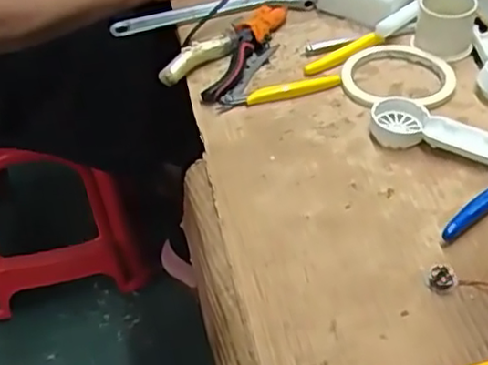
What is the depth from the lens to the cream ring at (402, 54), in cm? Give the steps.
Edges: (340, 75), (456, 78)
True span across the line of sight ~ 10.8 cm
Apparent span = sqrt((456 - 340)**2 + (78 - 75)**2) = 116 px
Focal length ~ 640 px
Depth = focal length * true span / apparent span = 640 * 10.8 / 116 = 59.6 cm
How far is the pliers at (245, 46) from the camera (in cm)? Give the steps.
Edges: (275, 5), (202, 102)
True span across the line of sight ~ 12.3 cm
Apparent span = sqrt((275 - 202)**2 + (102 - 5)**2) = 121 px
Depth = focal length * true span / apparent span = 640 * 12.3 / 121 = 65.1 cm
